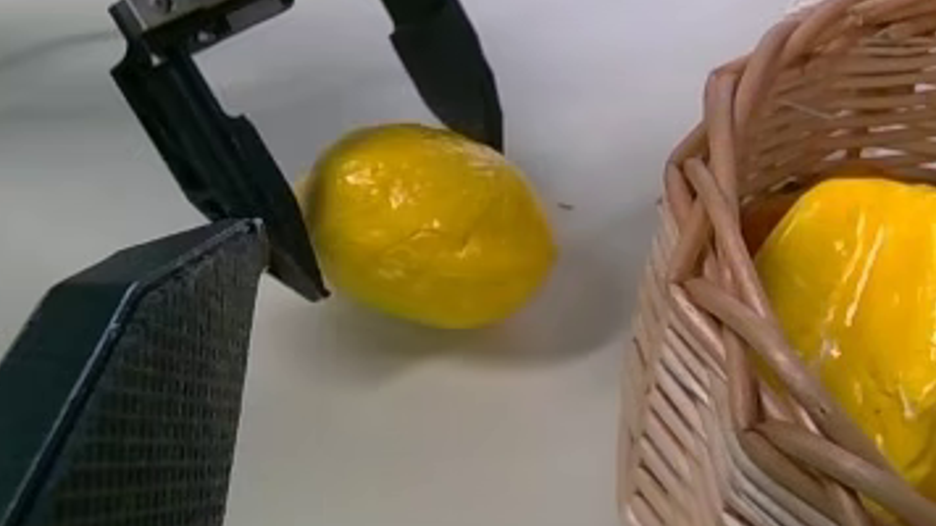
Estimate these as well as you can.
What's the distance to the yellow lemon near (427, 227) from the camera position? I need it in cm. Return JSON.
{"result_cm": 26.0}
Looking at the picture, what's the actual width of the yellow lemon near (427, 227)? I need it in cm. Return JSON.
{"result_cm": 6.7}
